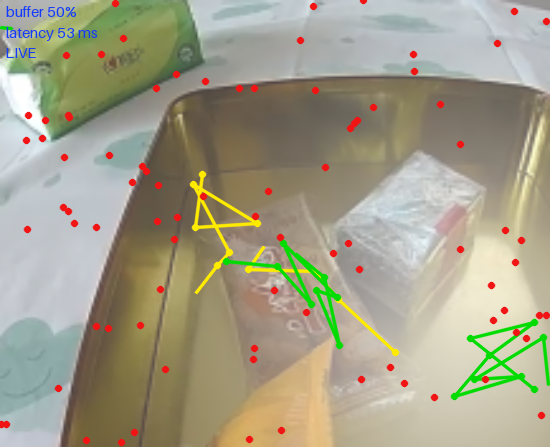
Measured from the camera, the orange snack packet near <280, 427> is 8.9 centimeters away.
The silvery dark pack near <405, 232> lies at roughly 15.9 centimeters from the camera.
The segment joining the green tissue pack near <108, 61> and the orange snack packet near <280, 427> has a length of 28.8 centimeters.
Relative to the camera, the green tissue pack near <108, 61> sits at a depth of 30.4 centimeters.
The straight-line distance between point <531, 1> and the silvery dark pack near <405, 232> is 118.0 centimeters.
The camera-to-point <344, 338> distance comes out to 14.3 centimeters.
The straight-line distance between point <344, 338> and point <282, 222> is 5.3 centimeters.
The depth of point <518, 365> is 14.9 centimeters.
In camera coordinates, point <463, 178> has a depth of 18.0 centimeters.
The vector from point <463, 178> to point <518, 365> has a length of 7.4 centimeters.
